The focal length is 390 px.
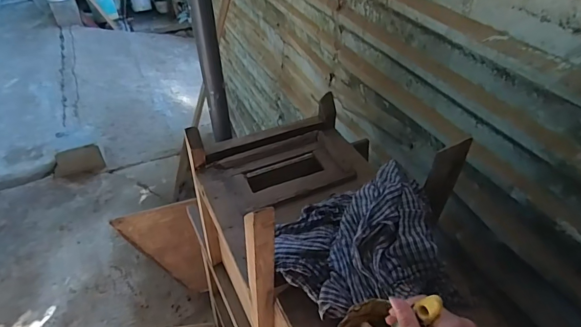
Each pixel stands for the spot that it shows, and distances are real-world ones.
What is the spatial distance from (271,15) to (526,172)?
1.228 m

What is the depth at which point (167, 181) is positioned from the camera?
7.516 ft

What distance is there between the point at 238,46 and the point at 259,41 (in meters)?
0.323

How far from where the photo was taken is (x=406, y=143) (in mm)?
997

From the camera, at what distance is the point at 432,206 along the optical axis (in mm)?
666

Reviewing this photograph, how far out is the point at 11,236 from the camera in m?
1.953

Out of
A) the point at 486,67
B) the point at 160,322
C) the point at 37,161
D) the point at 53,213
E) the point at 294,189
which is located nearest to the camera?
the point at 486,67

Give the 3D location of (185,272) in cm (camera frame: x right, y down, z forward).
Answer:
(-40.0, 41.3, 142.7)

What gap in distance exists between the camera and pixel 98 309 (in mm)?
1625

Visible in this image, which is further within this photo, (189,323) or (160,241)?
(189,323)

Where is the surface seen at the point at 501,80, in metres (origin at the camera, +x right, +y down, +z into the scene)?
(0.356, -0.141, 0.680)

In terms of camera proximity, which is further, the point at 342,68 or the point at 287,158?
the point at 342,68

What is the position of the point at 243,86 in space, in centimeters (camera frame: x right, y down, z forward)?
(-27.7, -44.4, 225.3)

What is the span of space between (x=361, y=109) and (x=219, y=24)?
0.909m

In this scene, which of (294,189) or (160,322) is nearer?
(294,189)

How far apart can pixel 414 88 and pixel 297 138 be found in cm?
28.3

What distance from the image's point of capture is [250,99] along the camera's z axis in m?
2.178

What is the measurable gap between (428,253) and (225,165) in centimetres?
46.7

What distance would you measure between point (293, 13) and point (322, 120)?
60.8 cm

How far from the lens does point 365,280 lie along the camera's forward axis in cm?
56.1

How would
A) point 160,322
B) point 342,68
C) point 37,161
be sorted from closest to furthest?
point 342,68 < point 160,322 < point 37,161

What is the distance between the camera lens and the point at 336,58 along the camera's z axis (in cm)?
113.1

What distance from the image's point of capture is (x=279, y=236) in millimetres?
642
